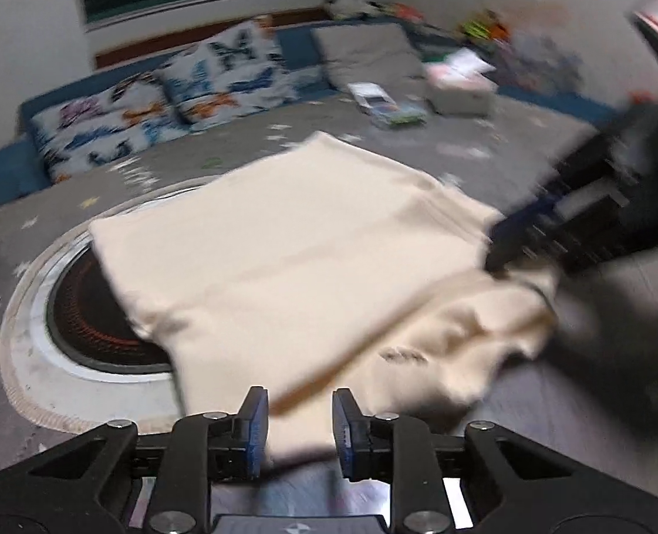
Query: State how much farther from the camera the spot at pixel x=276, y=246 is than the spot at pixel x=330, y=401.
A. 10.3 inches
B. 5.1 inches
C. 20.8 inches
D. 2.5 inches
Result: B
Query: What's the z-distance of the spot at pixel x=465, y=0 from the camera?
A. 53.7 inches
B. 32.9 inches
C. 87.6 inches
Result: C
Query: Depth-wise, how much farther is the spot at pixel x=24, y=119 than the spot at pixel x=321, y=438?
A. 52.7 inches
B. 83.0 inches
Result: A
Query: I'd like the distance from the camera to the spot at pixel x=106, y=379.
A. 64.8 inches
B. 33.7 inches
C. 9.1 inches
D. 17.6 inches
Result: C
